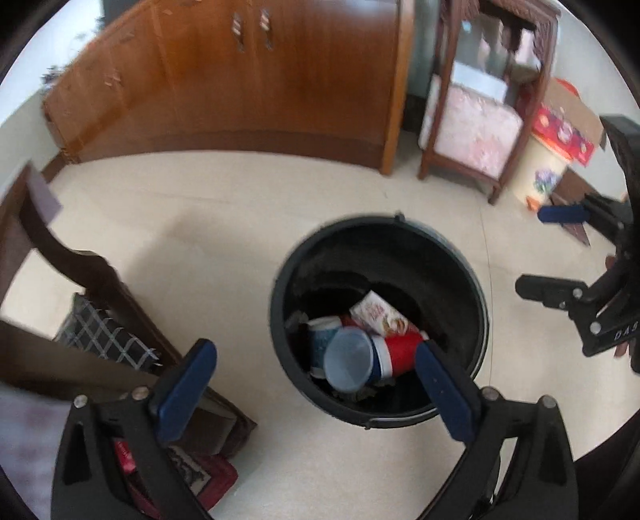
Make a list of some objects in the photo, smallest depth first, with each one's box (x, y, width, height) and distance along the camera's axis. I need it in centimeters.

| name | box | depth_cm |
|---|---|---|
| blue paper cup | [367, 335, 25, 49] | 29.7 |
| red paper cup | [373, 333, 51, 46] | 30.6 |
| black trash bin | [270, 214, 219, 214] | 33.8 |
| blue paper cup | [308, 316, 34, 63] | 37.1 |
| white snack wrapper | [350, 291, 78, 48] | 40.1 |

